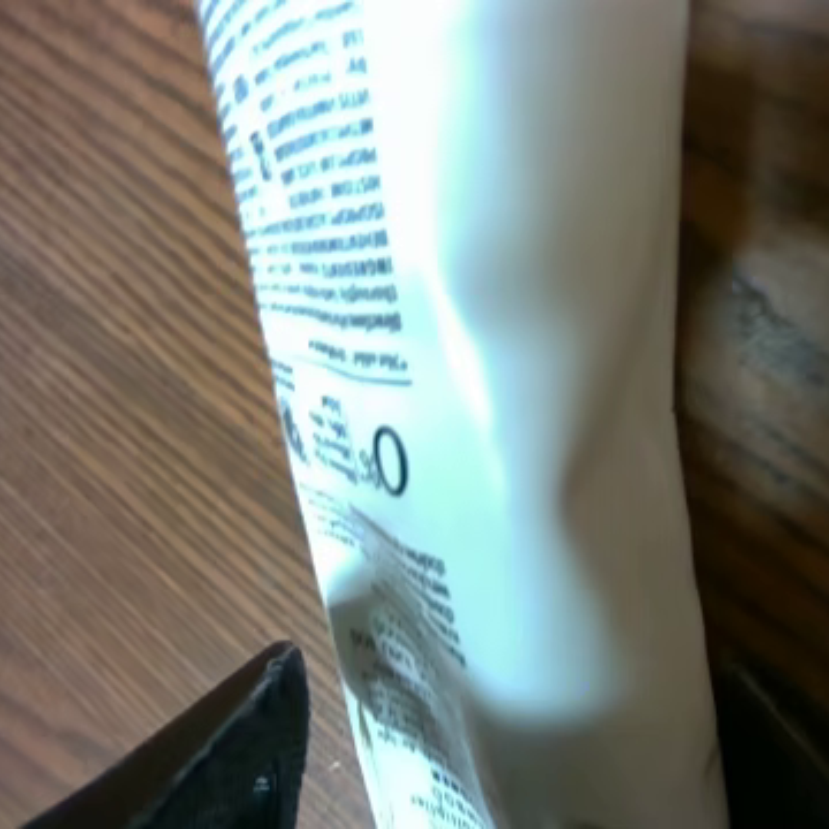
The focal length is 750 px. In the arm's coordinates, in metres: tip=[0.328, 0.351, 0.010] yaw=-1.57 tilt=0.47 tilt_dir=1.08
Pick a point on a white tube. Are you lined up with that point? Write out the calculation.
White tube: pixel (452, 127)
Going straight down, the gripper lands at: (502, 685)
Offset right in the picture: about 0.004 m
Offset up in the picture: about 0.064 m
Picture right, in the arm's axes = (cos(yaw), sin(yaw)) = (cos(-1.57), sin(-1.57)) = (0.001, -1.000)
Picture up, in the arm's axes = (-sin(yaw), cos(yaw)) = (1.000, 0.001)
Move = offset right * picture right + offset up * picture up = 0.004 * (0.001, -1.000) + 0.064 * (1.000, 0.001) = (0.064, -0.004) m
Target = tip + move = (0.328, 0.351) + (0.064, -0.004) = (0.392, 0.347) m
Distance to move = sqrt(0.064^2 + (-0.004)^2) = 0.064 m
Lined up (within 0.02 m)? 0.064 >= 0.02, so no
